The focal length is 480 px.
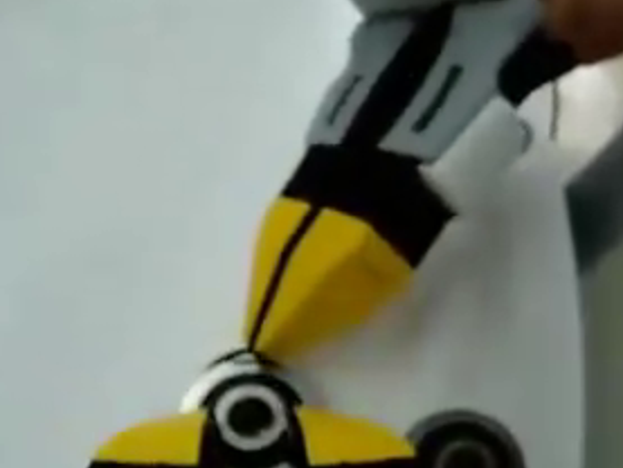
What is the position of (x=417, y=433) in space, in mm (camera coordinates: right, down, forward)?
(32, 57, 128)

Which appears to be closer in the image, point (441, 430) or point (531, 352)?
point (441, 430)

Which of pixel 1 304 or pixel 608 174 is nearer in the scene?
pixel 1 304

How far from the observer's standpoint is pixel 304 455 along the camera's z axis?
0.302 ft

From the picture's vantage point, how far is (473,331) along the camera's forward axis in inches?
6.87

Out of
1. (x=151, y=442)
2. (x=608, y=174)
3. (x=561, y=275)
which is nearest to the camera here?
(x=151, y=442)

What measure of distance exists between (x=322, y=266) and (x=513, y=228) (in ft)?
0.42

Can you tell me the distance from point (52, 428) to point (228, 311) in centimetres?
7.7

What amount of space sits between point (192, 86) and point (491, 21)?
20.6 centimetres

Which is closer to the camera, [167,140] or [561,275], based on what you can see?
[561,275]

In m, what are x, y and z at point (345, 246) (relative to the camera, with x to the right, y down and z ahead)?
(0.009, 0.003, 0.124)

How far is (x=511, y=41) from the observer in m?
0.12

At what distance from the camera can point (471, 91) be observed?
123 mm

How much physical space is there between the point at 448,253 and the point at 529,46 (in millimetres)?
102

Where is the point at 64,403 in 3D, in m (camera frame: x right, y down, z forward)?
(-0.082, 0.060, 0.141)

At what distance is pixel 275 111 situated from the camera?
26.8cm

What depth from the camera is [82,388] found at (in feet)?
0.48

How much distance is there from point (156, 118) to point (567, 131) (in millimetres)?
260

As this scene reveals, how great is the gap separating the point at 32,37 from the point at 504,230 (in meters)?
0.40

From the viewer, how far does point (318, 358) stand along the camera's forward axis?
0.16 meters

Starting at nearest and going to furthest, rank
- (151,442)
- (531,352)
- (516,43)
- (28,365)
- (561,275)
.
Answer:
(151,442), (516,43), (28,365), (531,352), (561,275)

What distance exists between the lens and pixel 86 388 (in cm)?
14.6

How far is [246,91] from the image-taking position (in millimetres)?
282
